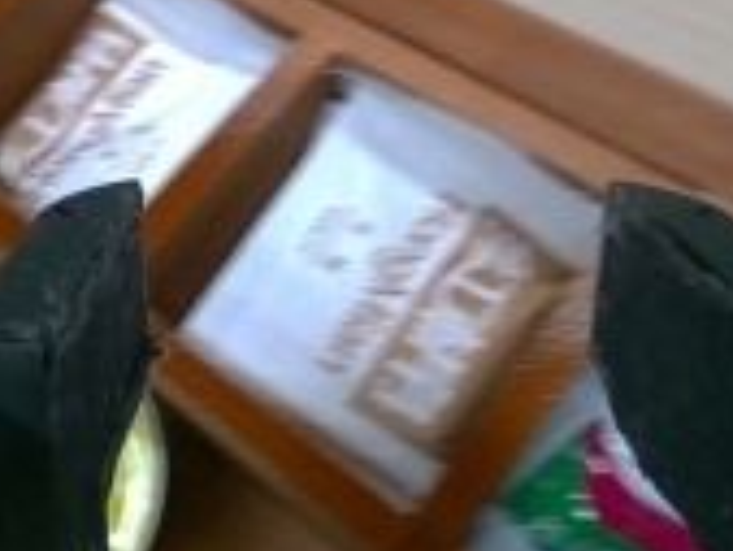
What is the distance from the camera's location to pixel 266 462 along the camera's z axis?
0.14 meters

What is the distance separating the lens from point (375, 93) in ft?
0.53

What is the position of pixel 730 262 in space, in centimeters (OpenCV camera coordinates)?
(2.9, -0.1, 7.7)

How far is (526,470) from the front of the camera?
134 mm

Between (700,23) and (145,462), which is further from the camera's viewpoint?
(700,23)

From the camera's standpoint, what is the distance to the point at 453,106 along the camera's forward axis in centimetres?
15.3

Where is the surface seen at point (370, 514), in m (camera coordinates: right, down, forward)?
(0.000, 0.031, 0.130)

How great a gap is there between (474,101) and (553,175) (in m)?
0.02

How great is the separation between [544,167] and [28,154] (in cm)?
10.1

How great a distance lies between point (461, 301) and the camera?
153 millimetres

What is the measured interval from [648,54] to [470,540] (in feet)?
0.43

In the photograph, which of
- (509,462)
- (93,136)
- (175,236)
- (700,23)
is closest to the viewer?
(509,462)

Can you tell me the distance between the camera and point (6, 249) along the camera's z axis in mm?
153

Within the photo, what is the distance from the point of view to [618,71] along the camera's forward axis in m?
0.16

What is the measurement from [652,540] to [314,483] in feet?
0.15

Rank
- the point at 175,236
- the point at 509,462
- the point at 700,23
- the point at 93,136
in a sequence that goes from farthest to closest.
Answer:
the point at 700,23
the point at 93,136
the point at 175,236
the point at 509,462

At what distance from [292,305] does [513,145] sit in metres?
0.04

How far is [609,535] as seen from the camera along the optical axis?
0.423 ft

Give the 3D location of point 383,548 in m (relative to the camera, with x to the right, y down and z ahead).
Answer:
(0.002, 0.035, 0.127)

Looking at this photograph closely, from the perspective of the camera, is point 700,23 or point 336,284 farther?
point 700,23

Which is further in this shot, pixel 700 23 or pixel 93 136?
pixel 700 23

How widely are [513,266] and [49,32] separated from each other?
0.10 meters

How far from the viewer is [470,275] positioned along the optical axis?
155mm
